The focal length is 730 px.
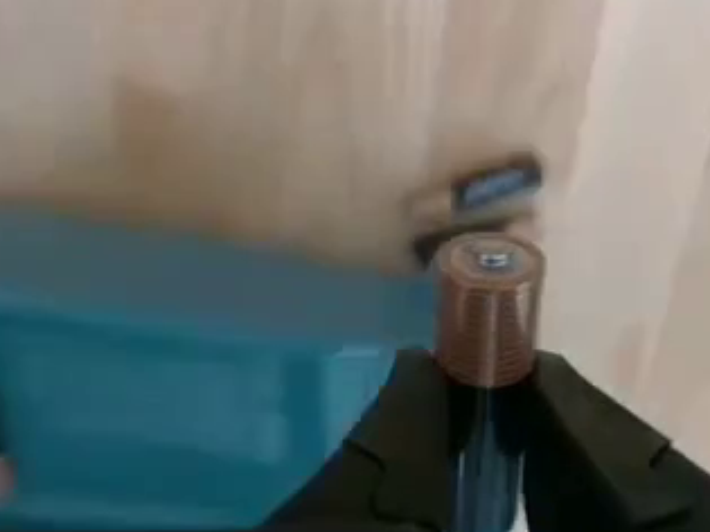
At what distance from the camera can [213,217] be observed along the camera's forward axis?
0.230 meters

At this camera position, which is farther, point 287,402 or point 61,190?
point 287,402

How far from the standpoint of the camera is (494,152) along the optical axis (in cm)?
22.4

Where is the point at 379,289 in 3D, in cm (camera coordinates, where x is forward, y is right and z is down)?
(21.6, 0.8, 0.7)

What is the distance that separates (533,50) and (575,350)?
0.355ft

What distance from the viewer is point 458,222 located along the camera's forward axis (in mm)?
234

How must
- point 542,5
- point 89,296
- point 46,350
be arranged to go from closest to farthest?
1. point 89,296
2. point 542,5
3. point 46,350

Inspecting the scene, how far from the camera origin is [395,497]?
64 mm

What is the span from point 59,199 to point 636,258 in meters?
0.185

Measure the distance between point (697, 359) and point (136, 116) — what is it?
8.29 inches

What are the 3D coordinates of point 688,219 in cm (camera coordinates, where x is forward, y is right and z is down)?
(23.6, 11.3, -1.5)

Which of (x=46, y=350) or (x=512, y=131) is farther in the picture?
(x=46, y=350)

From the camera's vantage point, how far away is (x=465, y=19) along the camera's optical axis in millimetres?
206

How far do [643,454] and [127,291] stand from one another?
128mm

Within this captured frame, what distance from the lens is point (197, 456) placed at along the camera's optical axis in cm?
26.7

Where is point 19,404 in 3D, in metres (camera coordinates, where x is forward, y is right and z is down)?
(0.254, -0.111, 0.046)

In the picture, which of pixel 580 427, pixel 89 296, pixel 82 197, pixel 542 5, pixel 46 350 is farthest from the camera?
pixel 46 350

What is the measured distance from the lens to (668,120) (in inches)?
8.70

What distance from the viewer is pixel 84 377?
9.88 inches

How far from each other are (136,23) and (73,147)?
0.135ft

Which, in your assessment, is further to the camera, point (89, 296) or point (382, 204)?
point (382, 204)

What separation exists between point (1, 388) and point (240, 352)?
0.079 metres

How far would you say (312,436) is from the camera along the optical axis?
0.266 m
